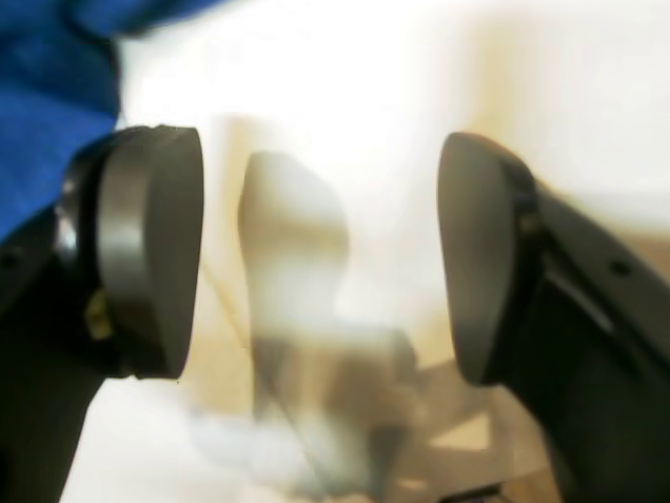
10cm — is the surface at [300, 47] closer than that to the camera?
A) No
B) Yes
A

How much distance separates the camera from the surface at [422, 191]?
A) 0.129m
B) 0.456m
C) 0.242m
A

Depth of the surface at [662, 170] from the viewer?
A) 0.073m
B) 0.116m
B

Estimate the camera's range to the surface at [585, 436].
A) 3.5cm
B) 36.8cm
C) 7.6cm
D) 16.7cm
C

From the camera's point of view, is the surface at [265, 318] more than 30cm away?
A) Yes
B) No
B

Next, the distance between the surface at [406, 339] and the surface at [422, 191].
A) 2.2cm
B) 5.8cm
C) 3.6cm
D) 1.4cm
C

